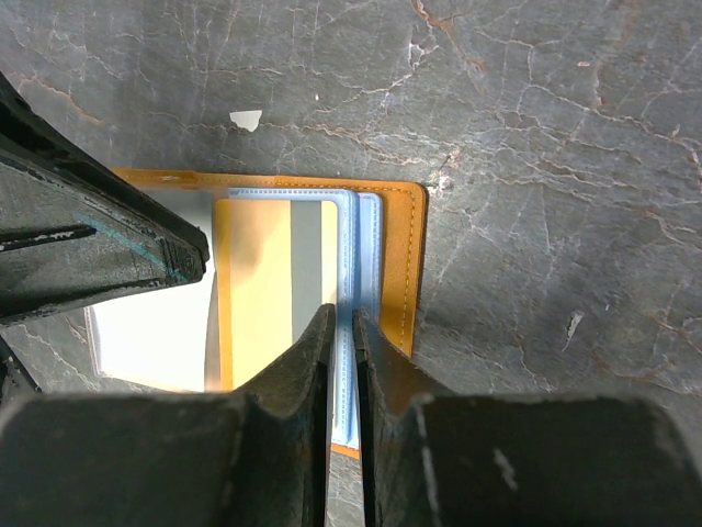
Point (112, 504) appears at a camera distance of 0.029 meters.
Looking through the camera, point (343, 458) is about 0.171 meters away.
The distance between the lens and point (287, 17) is 0.160 meters.
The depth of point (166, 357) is 0.204 meters.
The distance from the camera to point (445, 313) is 0.145 meters.
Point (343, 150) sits 0.156 meters from the camera.
